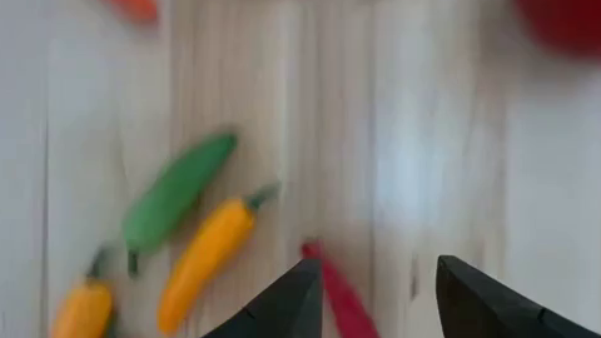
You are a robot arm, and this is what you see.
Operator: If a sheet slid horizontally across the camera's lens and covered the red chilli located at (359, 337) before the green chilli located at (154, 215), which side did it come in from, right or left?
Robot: right
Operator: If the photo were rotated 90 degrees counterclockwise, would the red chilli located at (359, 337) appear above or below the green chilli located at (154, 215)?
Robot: above
